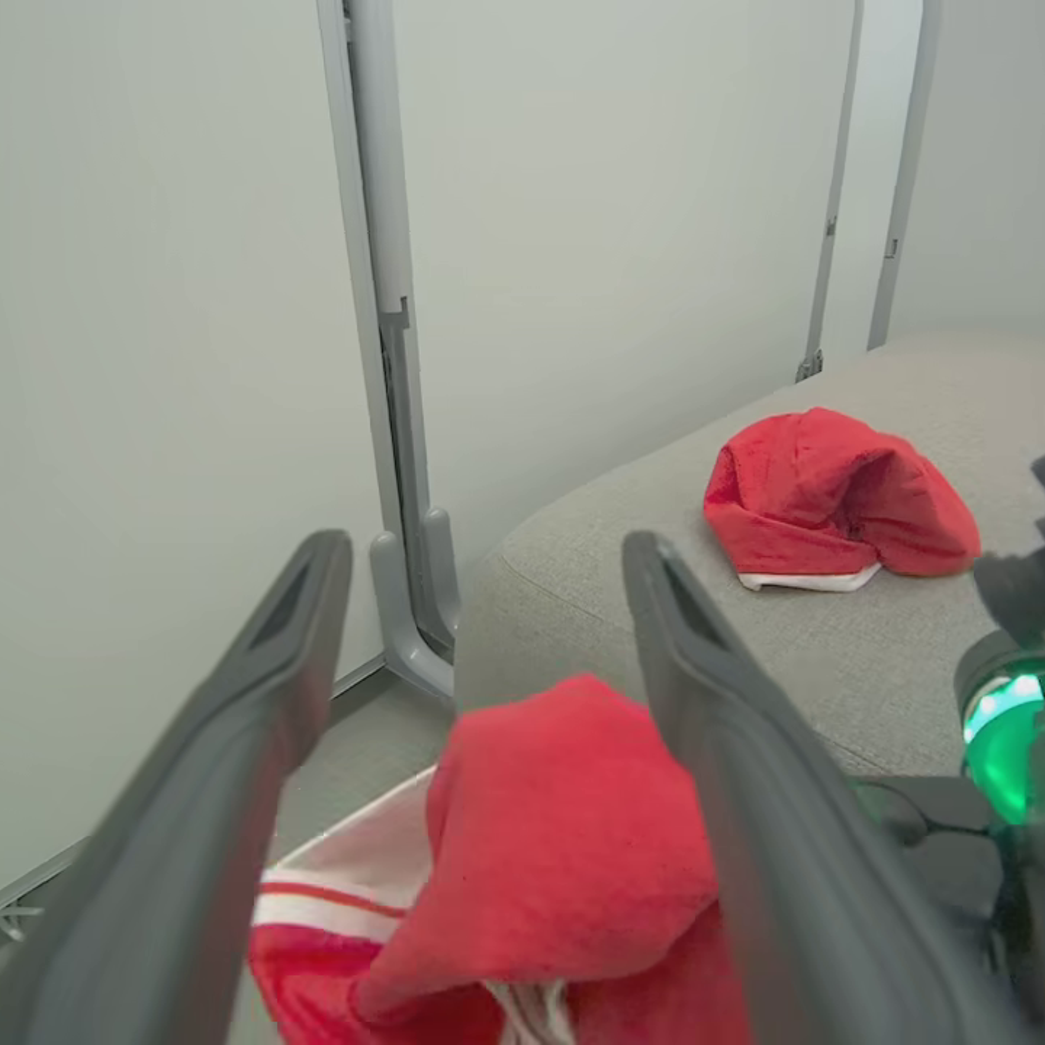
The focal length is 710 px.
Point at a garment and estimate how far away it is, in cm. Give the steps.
Position in the image: (835, 505)
Edges: (822, 410), (852, 589)
Size in the image = sqrt((852 - 822)^2 + (589 - 410)^2) = 181 px
True size: about 12.2 cm
Distance from the camera = focal length * true size / size in the image = 710 * 12.2 / 181 = 47.9 cm
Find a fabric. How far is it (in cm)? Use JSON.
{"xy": [861, 650], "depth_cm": 41.8}
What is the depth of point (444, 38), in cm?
68.7
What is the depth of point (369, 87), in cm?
65.4
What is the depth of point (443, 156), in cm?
72.7
